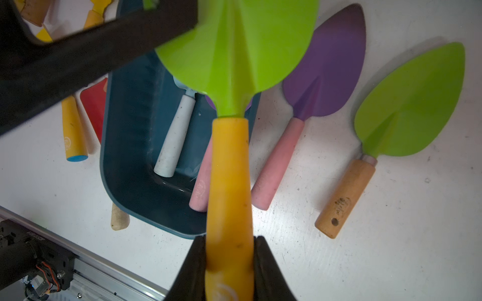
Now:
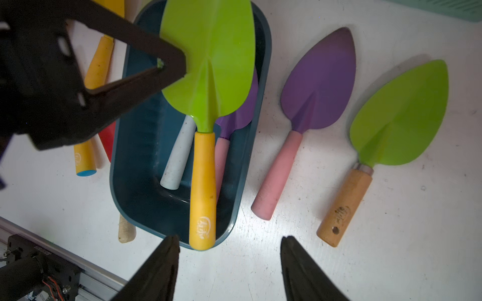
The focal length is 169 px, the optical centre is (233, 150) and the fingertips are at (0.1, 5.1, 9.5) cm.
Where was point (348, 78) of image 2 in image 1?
[357, 61]
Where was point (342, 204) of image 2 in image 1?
[343, 195]
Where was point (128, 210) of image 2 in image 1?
[120, 197]
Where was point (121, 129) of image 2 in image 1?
[111, 112]
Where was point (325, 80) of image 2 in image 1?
[332, 63]
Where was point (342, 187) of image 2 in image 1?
[343, 178]
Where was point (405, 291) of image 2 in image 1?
[400, 283]
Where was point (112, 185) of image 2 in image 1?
[103, 171]
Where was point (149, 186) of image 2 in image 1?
[143, 173]
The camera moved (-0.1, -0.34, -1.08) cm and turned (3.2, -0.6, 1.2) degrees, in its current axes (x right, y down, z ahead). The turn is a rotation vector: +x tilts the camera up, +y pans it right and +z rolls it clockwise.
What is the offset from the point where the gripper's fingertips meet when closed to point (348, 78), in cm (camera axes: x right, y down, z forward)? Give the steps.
In image 1: (357, 61)
Lens distortion: small
With the camera's turn undone = (357, 61) rotated by (-3.2, 0.6, -1.2) degrees = (354, 70)
Shift in y = 70 - 78 = -8 px, too small to triangulate
Estimated depth ~ 19.1 cm
Right of the camera ~ 13.1 cm
Down from the camera ~ -7.6 cm
From the fingertips = (right, down, depth) - fingertips = (13.1, -7.6, 19.1) - (0.1, 5.1, 9.5) = (13.0, -12.7, 9.6) cm
Between the fingers? no
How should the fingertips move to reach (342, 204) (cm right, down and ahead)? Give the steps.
In image 1: (343, 195)
Lens distortion: small
With the camera's turn undone = (343, 195) rotated by (-3.2, 0.6, -1.2) degrees = (348, 203)
Shift in x = 348 - 342 = 6 px, too small to triangulate
Estimated depth ~ 18.1 cm
Right of the camera ~ 11.8 cm
Down from the camera ~ 5.4 cm
From the fingertips = (right, down, depth) - fingertips = (11.8, 5.4, 18.1) - (0.1, 5.1, 9.5) = (11.7, 0.3, 8.6) cm
Between the fingers? no
